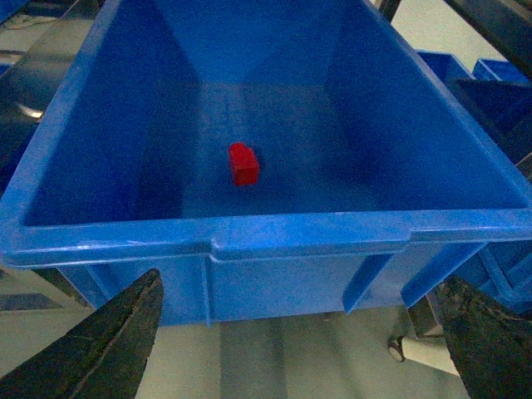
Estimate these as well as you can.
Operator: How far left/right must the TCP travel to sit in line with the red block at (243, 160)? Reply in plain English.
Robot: The left/right gap between the gripper fingers and the red block at (243, 160) measures 1.9 in to the left.
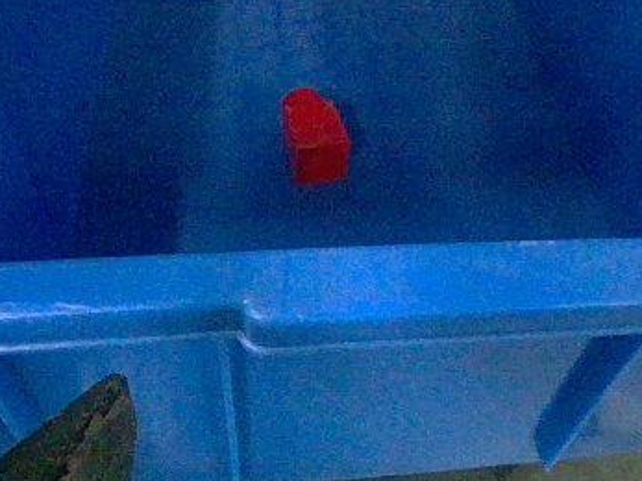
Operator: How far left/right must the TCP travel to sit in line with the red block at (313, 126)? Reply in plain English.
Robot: The left/right gap between the gripper fingers and the red block at (313, 126) measures 1.9 in to the left.
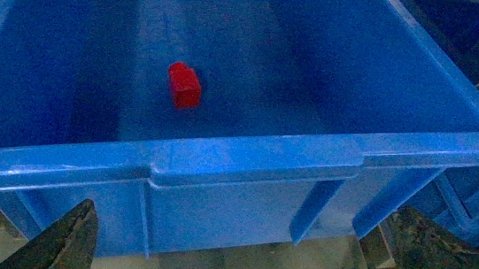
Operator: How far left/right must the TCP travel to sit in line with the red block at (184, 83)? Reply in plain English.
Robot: The left/right gap between the gripper fingers and the red block at (184, 83) measures 1.8 in to the left.
